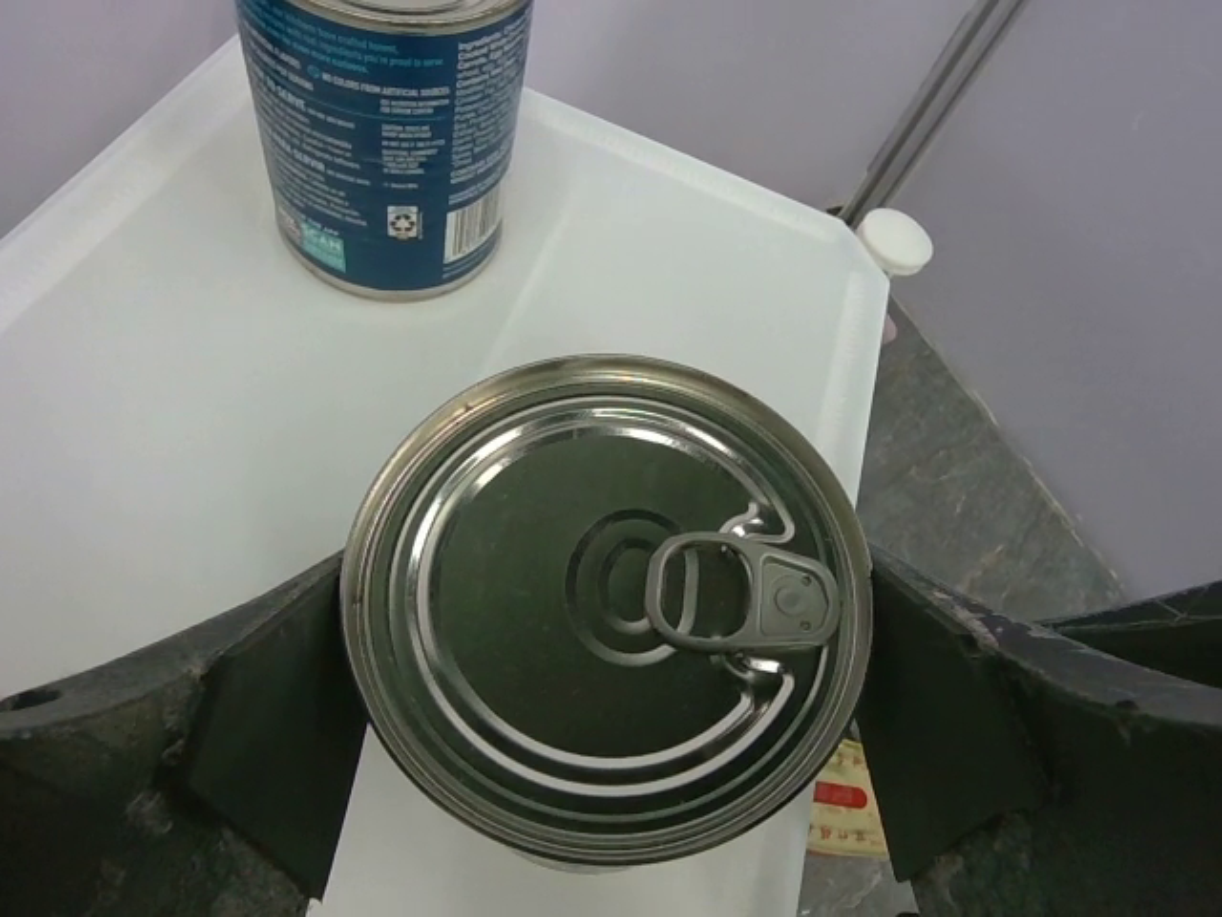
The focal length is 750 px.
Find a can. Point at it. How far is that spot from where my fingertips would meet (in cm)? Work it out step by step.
Where the fingertips would meet: at (610, 553), depth: about 14.9 cm
Can: at (384, 100), depth: about 20.0 cm
Forward = object depth - fingertip depth = 20.0 - 14.9 = 5.1 cm
Right of the fingertips: about -6.2 cm
Down from the fingertips: about -11.6 cm
Distance = sqrt(forward^2 + right^2 + down^2) = sqrt(5.1^2 + (-6.2)^2 + (-11.6)^2) = 14.1 cm
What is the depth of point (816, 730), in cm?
11.1
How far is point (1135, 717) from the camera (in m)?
0.06
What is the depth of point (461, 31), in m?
0.19
